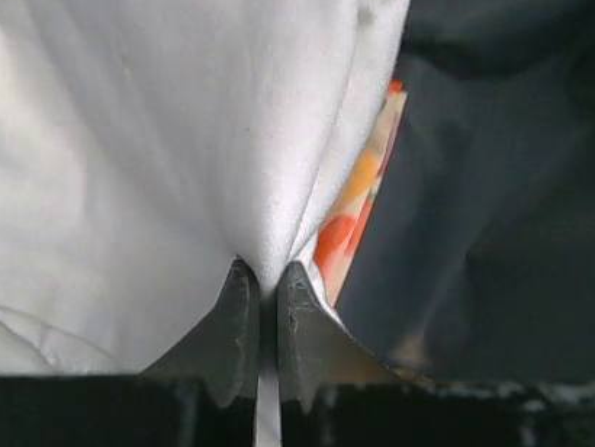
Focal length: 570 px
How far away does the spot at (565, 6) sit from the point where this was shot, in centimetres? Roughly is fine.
21 centimetres
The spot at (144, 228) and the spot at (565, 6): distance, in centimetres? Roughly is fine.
17 centimetres
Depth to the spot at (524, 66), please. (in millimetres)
238 millimetres
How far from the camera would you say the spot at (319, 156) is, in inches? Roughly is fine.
5 inches
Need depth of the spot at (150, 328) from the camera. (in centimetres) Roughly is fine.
19 centimetres
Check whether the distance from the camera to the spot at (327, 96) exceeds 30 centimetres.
No
